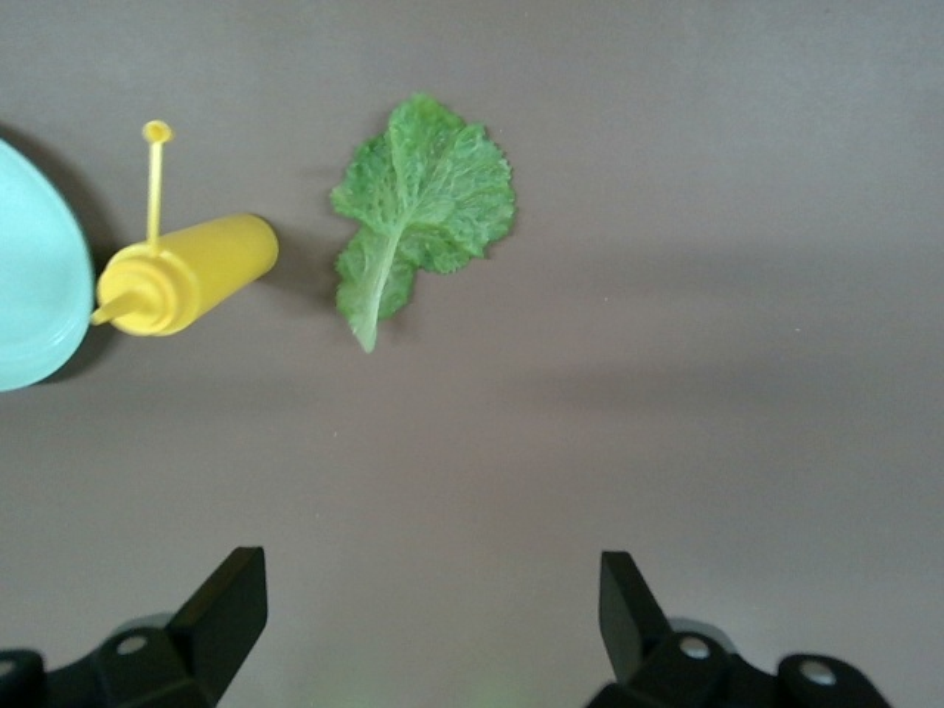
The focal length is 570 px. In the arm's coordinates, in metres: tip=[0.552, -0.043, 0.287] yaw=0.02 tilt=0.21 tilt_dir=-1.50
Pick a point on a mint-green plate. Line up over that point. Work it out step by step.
Mint-green plate: pixel (47, 279)
Spot straight below the gripper: (452, 313)
Gap right in the picture ≈ -0.298 m
Gap up in the picture ≈ 0.034 m
Picture right, in the arm's axes = (cos(yaw), sin(yaw)) = (cos(0.02), sin(0.02)) = (1.000, 0.020)
Picture up, in the arm's axes = (-sin(yaw), cos(yaw)) = (-0.020, 1.000)
Move = gap right · picture right + gap up · picture up = -0.298 · (1.000, 0.020) + 0.034 · (-0.020, 1.000) = (-0.299, 0.028) m
Goal = tip + move = (0.552, -0.043) + (-0.299, 0.028) = (0.253, -0.015) m
Length of the move = √((-0.299)² + 0.028²) = 0.300 m
Lined up before the move (within 0.02 m)? 0.300 ≥ 0.02, so no
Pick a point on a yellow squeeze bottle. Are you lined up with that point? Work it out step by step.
Yellow squeeze bottle: pixel (158, 283)
Spot straight below the gripper: (452, 313)
Gap right in the picture ≈ -0.140 m
Gap up in the picture ≈ 0.056 m
Picture right, in the arm's axes = (cos(yaw), sin(yaw)) = (cos(0.02), sin(0.02)) = (1.000, 0.020)
Picture up, in the arm's axes = (-sin(yaw), cos(yaw)) = (-0.020, 1.000)
Move = gap right · picture right + gap up · picture up = -0.140 · (1.000, 0.020) + 0.056 · (-0.020, 1.000) = (-0.141, 0.053) m
Goal = tip + move = (0.552, -0.043) + (-0.141, 0.053) = (0.411, 0.010) m
Length of the move = √((-0.141)² + 0.053²) = 0.151 m
Lined up (within 0.02 m)? 0.151 ≥ 0.02, so no
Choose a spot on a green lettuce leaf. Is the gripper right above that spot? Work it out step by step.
Green lettuce leaf: pixel (428, 191)
Spot straight below the gripper: (452, 313)
Gap right in the picture ≈ -0.014 m
Gap up in the picture ≈ 0.092 m
Picture right, in the arm's axes = (cos(yaw), sin(yaw)) = (cos(0.02), sin(0.02)) = (1.000, 0.020)
Picture up, in the arm's axes = (-sin(yaw), cos(yaw)) = (-0.020, 1.000)
Move = gap right · picture right + gap up · picture up = -0.014 · (1.000, 0.020) + 0.092 · (-0.020, 1.000) = (-0.016, 0.092) m
Goal = tip + move = (0.552, -0.043) + (-0.016, 0.092) = (0.536, 0.049) m
Length of the move = √((-0.016)² + 0.092²) = 0.093 m
Lined up (within 0.02 m)? 0.093 ≥ 0.02, so no
